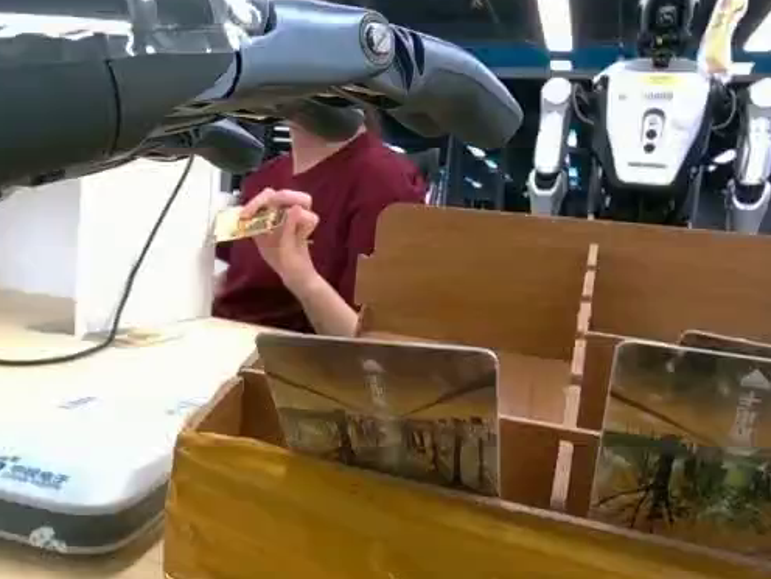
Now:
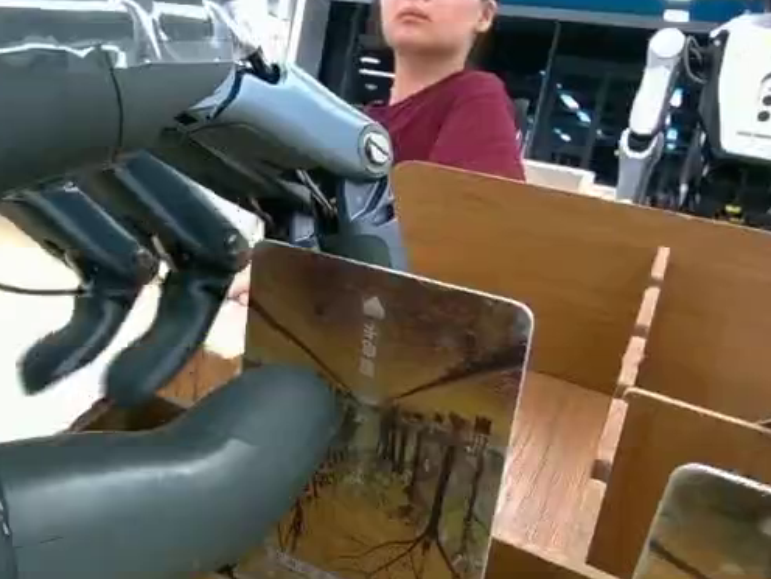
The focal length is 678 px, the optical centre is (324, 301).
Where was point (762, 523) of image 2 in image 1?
[666, 365]
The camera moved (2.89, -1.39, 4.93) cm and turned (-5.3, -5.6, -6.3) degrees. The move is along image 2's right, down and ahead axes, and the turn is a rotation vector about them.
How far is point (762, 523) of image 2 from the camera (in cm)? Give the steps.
Match in image 1: (666, 365)
Lens distortion: small
Without the rotation = (666, 365) rotated by (5.3, 5.6, 6.3) degrees = (744, 347)
Shift in y = 347 - 523 = -176 px
Pixels from centre = 347 - 301 = 46 px
Depth = (focal length · move down - pixels from centre · move ahead) / shift = (678 · (-1.39) - 46 · 4.93) / (-176) = (-942.42 - 226.78) / (-176) = -1169.2 / (-176) = 6.6 cm
